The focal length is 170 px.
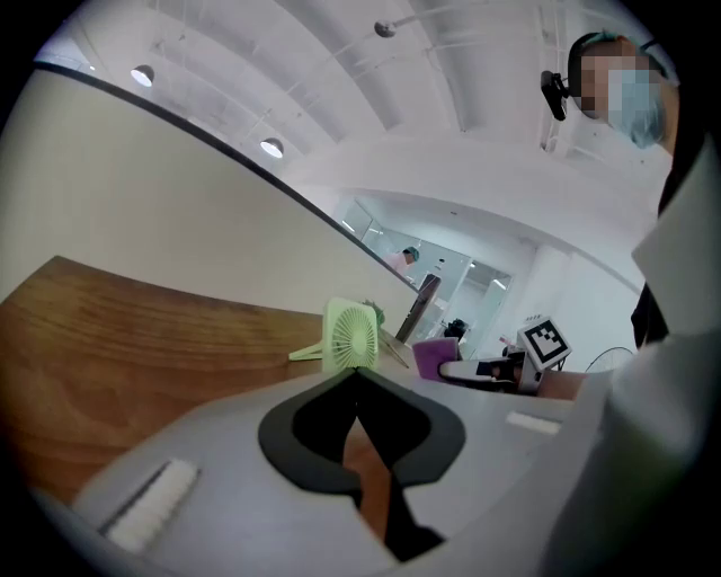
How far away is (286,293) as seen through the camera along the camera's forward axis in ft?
1.366

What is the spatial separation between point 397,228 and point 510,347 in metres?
4.440

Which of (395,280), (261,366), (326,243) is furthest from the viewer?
(395,280)

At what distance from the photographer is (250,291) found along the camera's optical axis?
342mm

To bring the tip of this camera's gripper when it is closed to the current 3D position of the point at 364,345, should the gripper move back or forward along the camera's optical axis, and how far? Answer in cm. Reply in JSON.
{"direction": "forward", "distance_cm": 15.9}

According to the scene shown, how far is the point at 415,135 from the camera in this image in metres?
2.370

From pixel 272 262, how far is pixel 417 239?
13.823ft

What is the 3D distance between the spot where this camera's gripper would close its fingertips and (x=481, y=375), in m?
0.187

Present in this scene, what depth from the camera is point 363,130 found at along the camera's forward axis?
2.955 meters

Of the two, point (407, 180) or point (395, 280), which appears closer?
point (395, 280)

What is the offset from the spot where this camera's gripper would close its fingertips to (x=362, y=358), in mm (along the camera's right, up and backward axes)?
(0, -63, -147)

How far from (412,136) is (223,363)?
3.739m

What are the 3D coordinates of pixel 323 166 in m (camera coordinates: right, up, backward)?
(-0.806, 2.918, -3.615)

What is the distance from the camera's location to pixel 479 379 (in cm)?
18.1

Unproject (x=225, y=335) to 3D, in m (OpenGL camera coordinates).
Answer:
(-0.207, -0.079, -0.224)

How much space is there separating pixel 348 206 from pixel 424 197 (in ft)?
6.854

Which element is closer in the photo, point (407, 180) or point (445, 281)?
point (407, 180)

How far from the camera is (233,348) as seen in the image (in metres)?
0.211

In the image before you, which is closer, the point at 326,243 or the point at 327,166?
the point at 326,243

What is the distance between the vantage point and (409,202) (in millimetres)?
2429

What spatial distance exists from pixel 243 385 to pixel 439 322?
376.9cm

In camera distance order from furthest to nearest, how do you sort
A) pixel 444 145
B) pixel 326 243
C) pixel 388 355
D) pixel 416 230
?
pixel 416 230 → pixel 444 145 → pixel 388 355 → pixel 326 243

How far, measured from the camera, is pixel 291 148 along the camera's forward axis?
12.548 feet

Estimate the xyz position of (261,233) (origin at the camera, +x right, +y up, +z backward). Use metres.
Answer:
(-0.194, 0.106, -0.314)

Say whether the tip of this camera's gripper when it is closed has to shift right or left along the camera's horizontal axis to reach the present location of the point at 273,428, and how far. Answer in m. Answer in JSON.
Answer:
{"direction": "left", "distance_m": 0.037}

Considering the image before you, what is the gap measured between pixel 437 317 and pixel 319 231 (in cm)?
358.9

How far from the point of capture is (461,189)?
1768 mm
